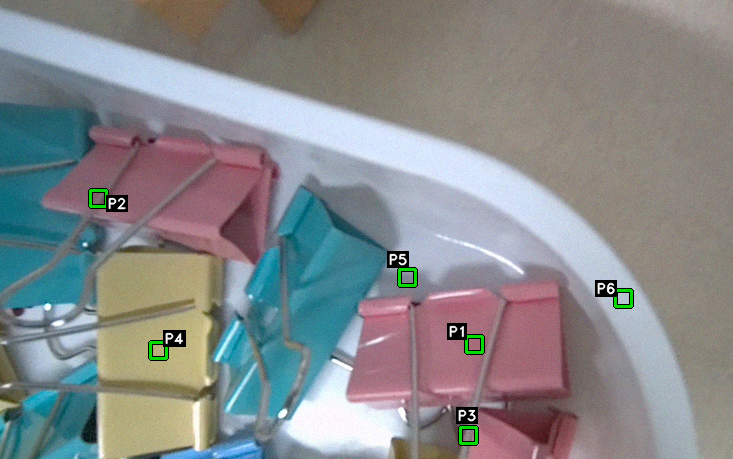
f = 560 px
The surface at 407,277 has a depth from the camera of 0.149m.
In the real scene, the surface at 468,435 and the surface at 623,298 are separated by 0.071m, point to point.
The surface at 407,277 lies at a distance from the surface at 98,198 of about 0.080m.
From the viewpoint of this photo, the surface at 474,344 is 0.130m away.
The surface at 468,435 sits 0.130m from the camera.
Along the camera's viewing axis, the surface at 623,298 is 0.071m out.
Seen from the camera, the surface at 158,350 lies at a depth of 0.161m.
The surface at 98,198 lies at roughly 0.160m from the camera.
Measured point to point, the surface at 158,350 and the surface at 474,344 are 0.085m apart.
